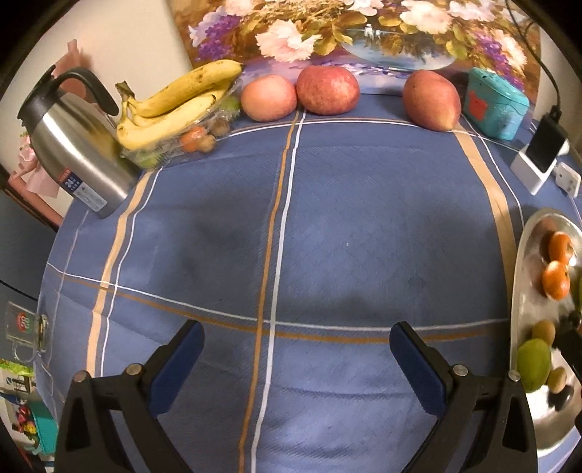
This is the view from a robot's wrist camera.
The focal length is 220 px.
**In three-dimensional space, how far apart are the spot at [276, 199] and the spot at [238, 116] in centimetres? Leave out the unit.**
16.5

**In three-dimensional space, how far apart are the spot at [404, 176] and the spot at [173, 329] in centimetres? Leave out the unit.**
24.8

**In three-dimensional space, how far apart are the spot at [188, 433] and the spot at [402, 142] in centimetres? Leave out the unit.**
34.5

